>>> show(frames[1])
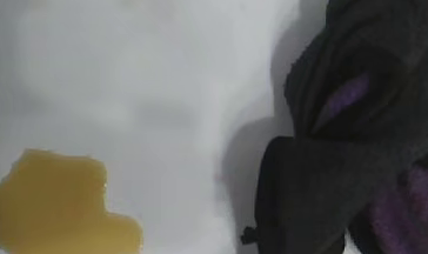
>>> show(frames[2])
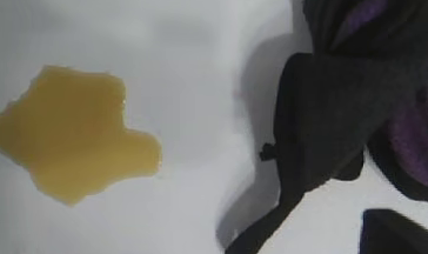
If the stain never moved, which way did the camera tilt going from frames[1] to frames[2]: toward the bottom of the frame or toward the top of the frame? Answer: toward the bottom of the frame
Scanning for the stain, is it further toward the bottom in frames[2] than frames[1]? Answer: no
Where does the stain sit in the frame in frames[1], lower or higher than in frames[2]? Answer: lower
